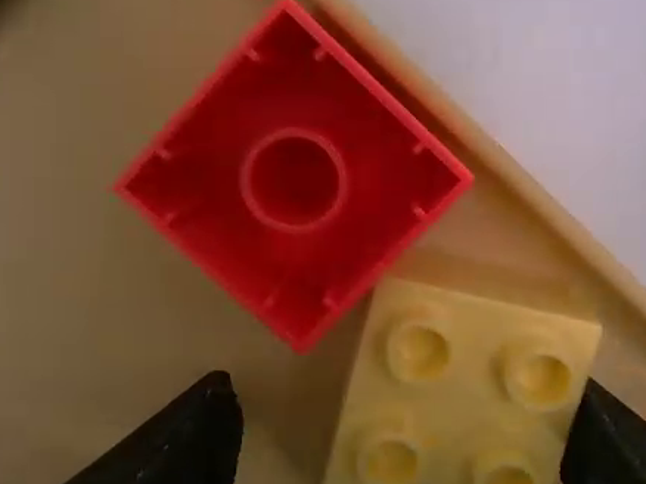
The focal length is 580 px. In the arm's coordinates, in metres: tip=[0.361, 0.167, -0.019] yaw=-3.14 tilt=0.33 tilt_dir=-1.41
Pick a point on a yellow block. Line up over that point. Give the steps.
Yellow block: pixel (463, 412)
Where the gripper would land: (396, 404)
Offset right in the picture ≈ 0.010 m
Offset up in the picture ≈ 0.008 m
Picture right, in the arm's axes = (cos(yaw), sin(yaw)) = (cos(-3.14), sin(-3.14)) = (-1.000, -0.002)
Picture up, in the arm's axes = (-sin(yaw), cos(yaw)) = (0.002, -1.000)
Move = offset right × picture right + offset up × picture up = 0.010 × (-1.000, -0.002) + 0.008 × (0.002, -1.000) = (-0.010, -0.008) m
Target = tip + move = (0.361, 0.167) + (-0.010, -0.008) = (0.351, 0.159) m
Distance to move = √((-0.010)² + (-0.008)²) = 0.013 m
Lined up already (within 0.02 m)? 0.013 < 0.02, so yes
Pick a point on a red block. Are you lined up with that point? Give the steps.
Red block: pixel (294, 179)
Where the gripper would land: (396, 404)
Offset right in the picture ≈ -0.013 m
Offset up in the picture ≈ 0.039 m
Picture right, in the arm's axes = (cos(yaw), sin(yaw)) = (cos(-3.14), sin(-3.14)) = (-1.000, -0.002)
Picture up, in the arm's axes = (-sin(yaw), cos(yaw)) = (0.002, -1.000)
Move = offset right × picture right + offset up × picture up = -0.013 × (-1.000, -0.002) + 0.039 × (0.002, -1.000) = (0.013, -0.039) m
Target = tip + move = (0.361, 0.167) + (0.013, -0.039) = (0.374, 0.128) m
Distance to move = √(0.013² + (-0.039)²) = 0.041 m
Lined up (within 0.02 m)? 0.041 ≥ 0.02, so no
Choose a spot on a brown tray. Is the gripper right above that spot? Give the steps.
Brown tray: pixel (86, 279)
Where the gripper would land: (396, 404)
Offset right in the picture ≈ -0.052 m
Offset up in the picture ≈ 0.020 m
Picture right, in the arm's axes = (cos(yaw), sin(yaw)) = (cos(-3.14), sin(-3.14)) = (-1.000, -0.002)
Picture up, in the arm's axes = (-sin(yaw), cos(yaw)) = (0.002, -1.000)
Move = offset right × picture right + offset up × picture up = -0.052 × (-1.000, -0.002) + 0.020 × (0.002, -1.000) = (0.052, -0.020) m
Target = tip + move = (0.361, 0.167) + (0.052, -0.020) = (0.413, 0.147) m
Distance to move = √(0.052² + (-0.020)²) = 0.056 m
Lined up (within 0.02 m)? 0.056 ≥ 0.02, so no
